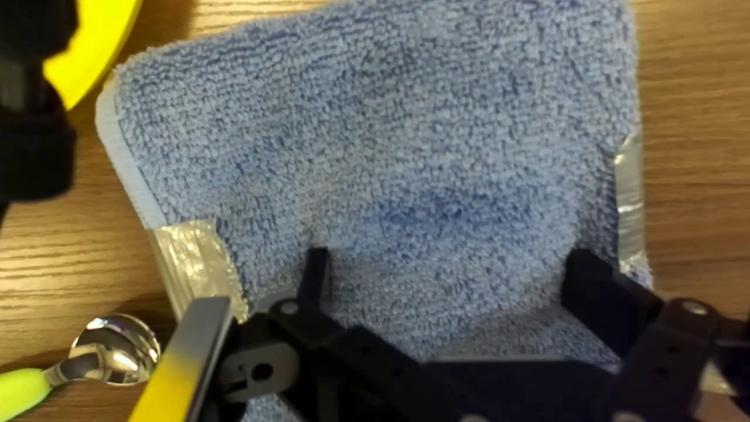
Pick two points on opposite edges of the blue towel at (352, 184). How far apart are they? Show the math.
True size ~ 17.9 cm
Edge pixels: (123, 184), (614, 184)
Apparent size = 614 - 123 = 491 px
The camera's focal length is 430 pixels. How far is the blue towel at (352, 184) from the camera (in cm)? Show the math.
Distance = focal length * true size / apparent size = 430 * 17.9 / 491 = 15.7 cm
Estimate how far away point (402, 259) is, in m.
0.165
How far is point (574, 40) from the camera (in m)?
0.143
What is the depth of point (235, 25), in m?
0.165
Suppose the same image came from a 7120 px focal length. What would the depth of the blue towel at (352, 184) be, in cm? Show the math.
Distance = focal length * true size / apparent size = 7120 * 17.9 / 491 = 259.6 cm
